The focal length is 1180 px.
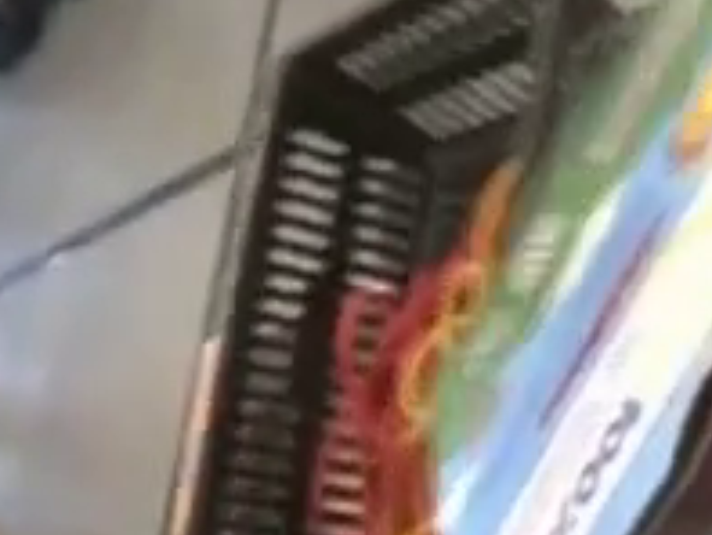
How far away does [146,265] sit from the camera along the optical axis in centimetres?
333.1

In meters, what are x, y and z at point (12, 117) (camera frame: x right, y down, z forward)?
(-1.377, -0.589, 4.993)

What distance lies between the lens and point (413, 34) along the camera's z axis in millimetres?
297

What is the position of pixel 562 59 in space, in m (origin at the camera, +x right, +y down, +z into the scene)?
(0.040, -0.040, 0.230)

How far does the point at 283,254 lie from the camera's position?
0.317 meters

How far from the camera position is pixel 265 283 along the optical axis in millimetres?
313

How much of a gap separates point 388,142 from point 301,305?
0.055m

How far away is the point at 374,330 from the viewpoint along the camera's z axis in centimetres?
31.8

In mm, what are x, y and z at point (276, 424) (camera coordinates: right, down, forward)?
(-20, 41, 305)

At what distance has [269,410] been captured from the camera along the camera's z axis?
0.306 metres

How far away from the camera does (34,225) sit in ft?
14.348

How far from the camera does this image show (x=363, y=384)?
0.309 m

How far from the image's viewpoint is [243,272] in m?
0.312
